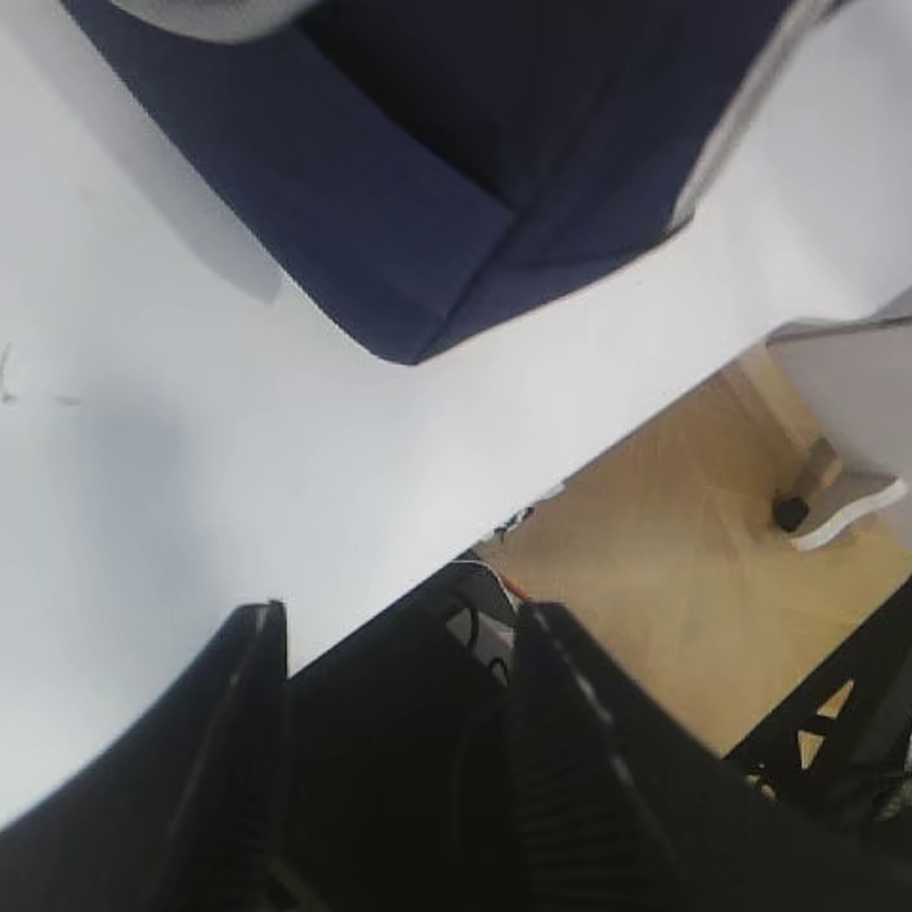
(1) how far is the bag located at (x=500, y=154) in front of gripper along the direction its pointing
Report lengths in cm. A rough figure will do. Just the number.
Solution: 12
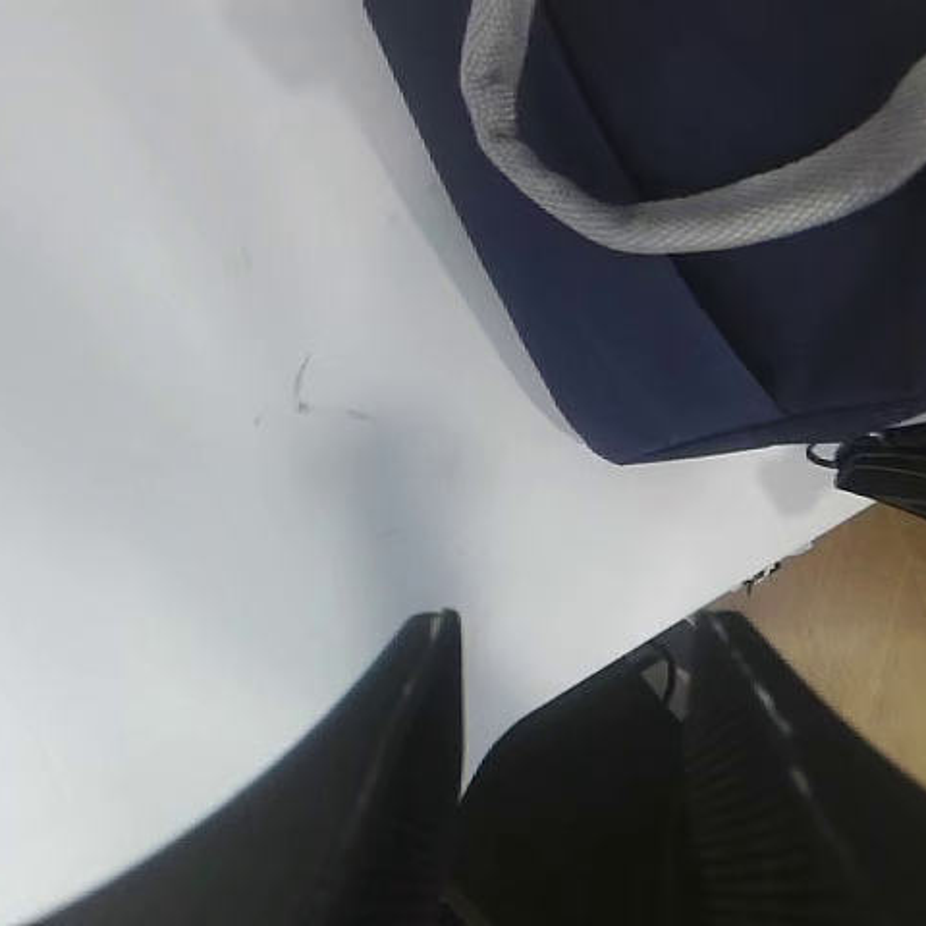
(2) how far is the bag located at (x=793, y=249) in front of gripper along the direction its pointing
Report lengths in cm. A rough figure will do. Just the number.
Solution: 15
